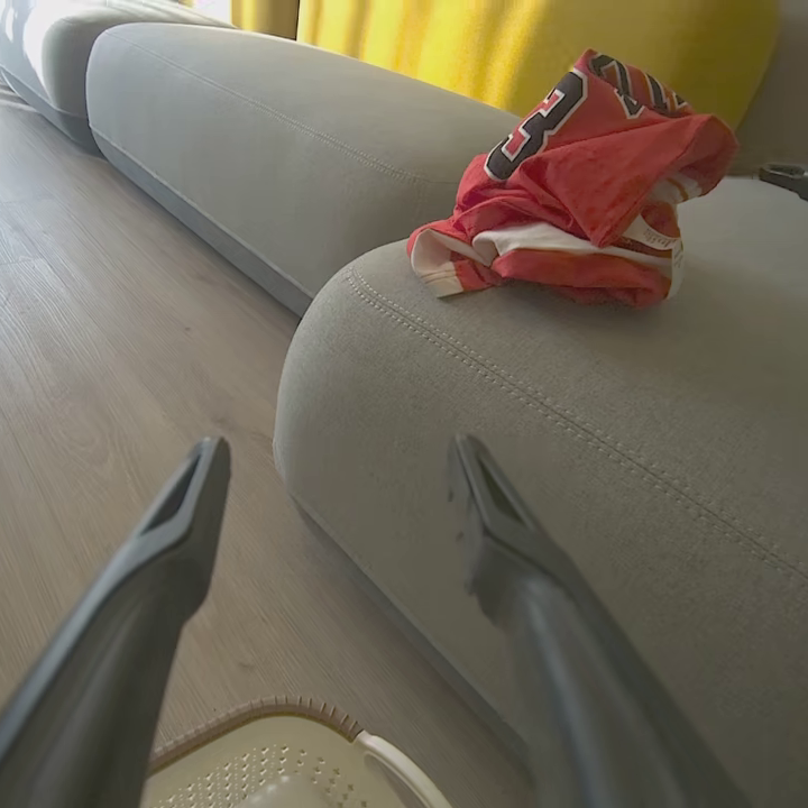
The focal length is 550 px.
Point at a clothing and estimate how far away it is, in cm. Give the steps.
Pixel: (581, 202)
Edges: (500, 142), (676, 288)
Size in pixels = sqrt((676 - 500)**2 + (288 - 142)**2) = 229 px
Actual size ~ 15.5 cm
Distance from the camera = focal length * actual size / size in pixels = 550 * 15.5 / 229 = 37.2 cm
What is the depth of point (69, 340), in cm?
86.4
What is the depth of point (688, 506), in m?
0.291
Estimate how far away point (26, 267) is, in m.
1.020
